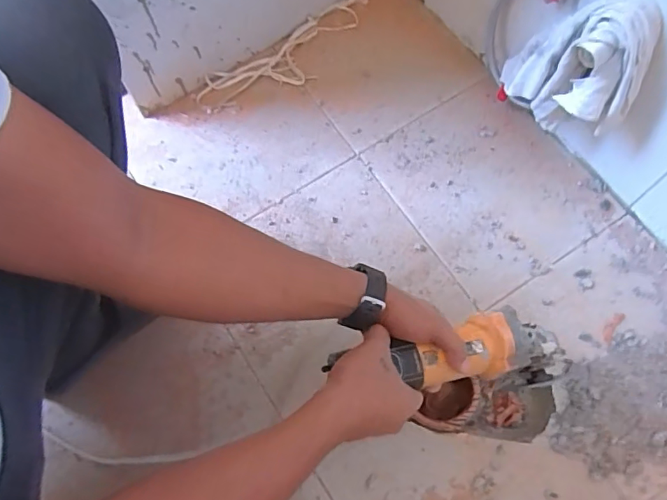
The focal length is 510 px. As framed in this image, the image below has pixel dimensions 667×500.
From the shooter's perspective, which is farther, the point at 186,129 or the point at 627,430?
the point at 186,129

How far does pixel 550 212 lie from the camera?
736mm

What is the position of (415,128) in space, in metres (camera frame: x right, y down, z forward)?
(0.128, -0.188, 0.803)

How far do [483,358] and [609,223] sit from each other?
0.34 meters

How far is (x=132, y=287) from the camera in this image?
379 millimetres

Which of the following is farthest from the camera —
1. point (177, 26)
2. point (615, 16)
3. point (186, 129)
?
point (186, 129)

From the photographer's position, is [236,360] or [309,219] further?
[309,219]

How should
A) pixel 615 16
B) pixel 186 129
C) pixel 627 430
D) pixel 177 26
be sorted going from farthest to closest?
pixel 186 129
pixel 177 26
pixel 627 430
pixel 615 16

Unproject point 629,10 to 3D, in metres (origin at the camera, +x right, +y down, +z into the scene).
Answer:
(0.305, -0.246, 0.531)

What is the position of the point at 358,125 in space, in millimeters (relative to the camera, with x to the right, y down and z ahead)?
(40, -194, 809)

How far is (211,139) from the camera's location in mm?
819

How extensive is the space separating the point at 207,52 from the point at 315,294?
0.52m

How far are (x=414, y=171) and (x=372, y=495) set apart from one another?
1.510 feet

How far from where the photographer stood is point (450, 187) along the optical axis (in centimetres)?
75.7

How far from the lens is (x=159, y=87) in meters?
0.82

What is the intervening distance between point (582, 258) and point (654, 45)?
280mm

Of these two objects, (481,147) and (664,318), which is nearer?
(664,318)

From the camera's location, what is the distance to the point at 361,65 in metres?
0.88

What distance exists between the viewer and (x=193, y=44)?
2.611 ft

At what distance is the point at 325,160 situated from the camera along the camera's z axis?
31.07 inches

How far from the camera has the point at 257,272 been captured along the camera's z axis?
17.37 inches

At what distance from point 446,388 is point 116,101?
1.783 feet

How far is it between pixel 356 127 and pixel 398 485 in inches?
20.64
